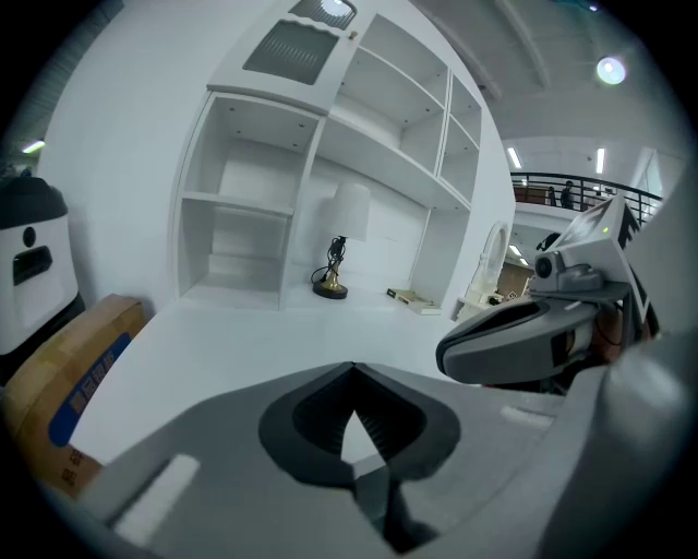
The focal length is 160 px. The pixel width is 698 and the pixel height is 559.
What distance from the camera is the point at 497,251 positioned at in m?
1.470

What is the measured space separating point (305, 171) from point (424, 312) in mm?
652

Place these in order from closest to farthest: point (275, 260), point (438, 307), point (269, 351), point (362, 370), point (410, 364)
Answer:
point (362, 370), point (269, 351), point (410, 364), point (275, 260), point (438, 307)

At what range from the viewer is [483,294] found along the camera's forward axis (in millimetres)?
1206

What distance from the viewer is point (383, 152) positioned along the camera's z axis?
0.403 meters

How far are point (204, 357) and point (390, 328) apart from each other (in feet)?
1.479

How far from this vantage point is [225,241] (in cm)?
48.4

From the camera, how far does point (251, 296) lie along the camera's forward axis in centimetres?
41.6

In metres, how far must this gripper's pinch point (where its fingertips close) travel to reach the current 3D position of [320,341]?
0.250

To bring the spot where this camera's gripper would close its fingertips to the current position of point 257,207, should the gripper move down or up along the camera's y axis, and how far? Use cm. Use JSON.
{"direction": "up", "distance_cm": 21.4}

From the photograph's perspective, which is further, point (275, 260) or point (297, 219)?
point (275, 260)

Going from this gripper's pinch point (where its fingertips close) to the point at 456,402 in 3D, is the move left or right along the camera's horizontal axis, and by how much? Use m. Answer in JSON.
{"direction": "right", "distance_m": 0.032}

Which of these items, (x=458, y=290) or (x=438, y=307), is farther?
(x=458, y=290)

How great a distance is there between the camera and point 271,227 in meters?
0.540

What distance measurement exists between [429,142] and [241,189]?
69.8cm

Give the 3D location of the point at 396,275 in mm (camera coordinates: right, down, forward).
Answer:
(244, -33, 861)

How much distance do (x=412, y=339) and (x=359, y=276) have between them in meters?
0.381

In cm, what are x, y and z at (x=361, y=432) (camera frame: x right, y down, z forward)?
(1.4, 18.9, 16.3)

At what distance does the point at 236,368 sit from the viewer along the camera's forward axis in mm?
204

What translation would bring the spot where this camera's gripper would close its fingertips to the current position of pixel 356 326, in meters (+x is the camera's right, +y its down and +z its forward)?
(0.007, 0.069, 0.326)

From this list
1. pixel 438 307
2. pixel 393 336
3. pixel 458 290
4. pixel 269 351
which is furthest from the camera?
pixel 458 290

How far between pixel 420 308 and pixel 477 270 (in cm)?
109.0

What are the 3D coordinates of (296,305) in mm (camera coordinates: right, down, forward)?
(-154, 66, 449)

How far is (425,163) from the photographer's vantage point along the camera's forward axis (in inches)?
19.47

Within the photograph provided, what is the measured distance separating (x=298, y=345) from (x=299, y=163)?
0.591 meters

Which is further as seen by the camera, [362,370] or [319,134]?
[319,134]

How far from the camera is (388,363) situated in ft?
1.046
